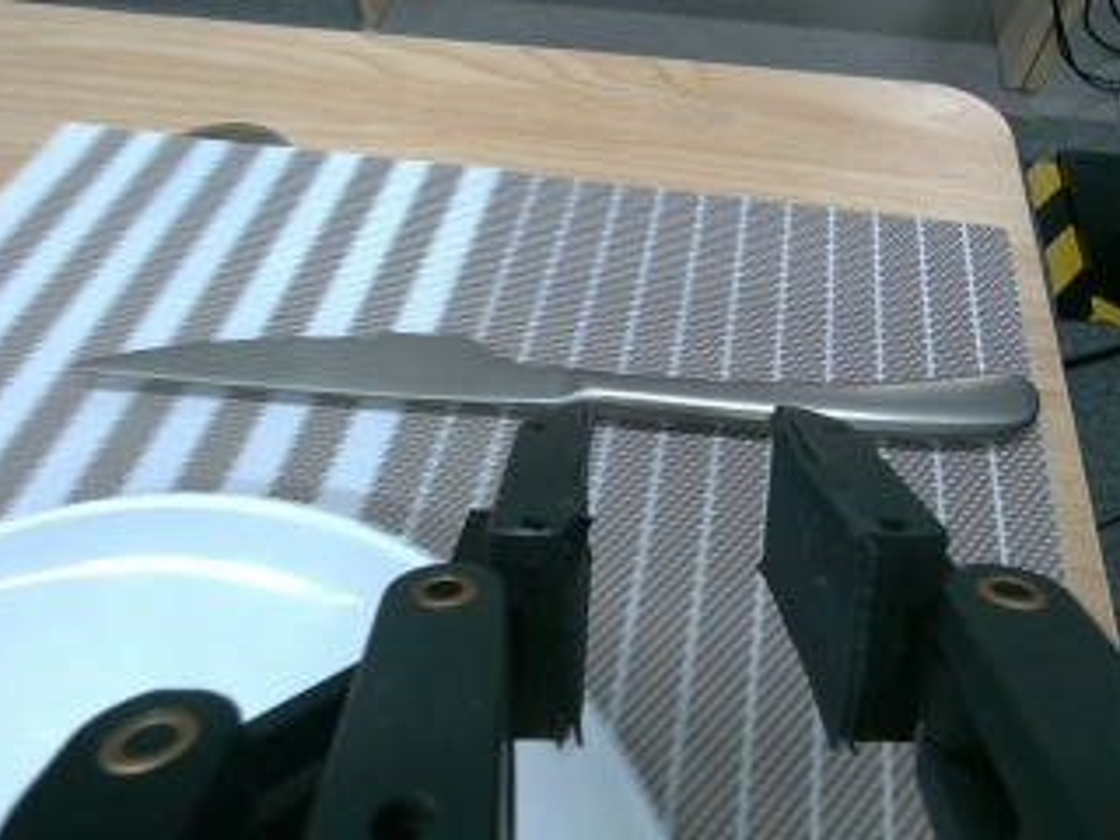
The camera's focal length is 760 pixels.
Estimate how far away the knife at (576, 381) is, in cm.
18.6
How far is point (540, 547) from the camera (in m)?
0.074
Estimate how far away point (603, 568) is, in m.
0.161
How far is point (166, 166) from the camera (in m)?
0.238
